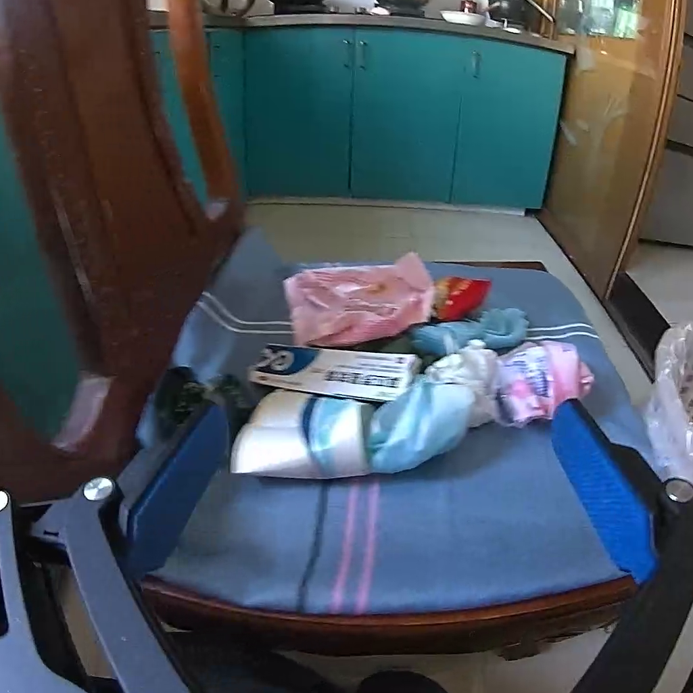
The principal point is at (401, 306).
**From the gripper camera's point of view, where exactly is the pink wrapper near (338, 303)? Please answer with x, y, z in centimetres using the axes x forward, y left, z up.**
(38.9, 4.6, -1.4)

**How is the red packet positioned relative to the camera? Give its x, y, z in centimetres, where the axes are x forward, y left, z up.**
(39.5, -6.8, -0.8)

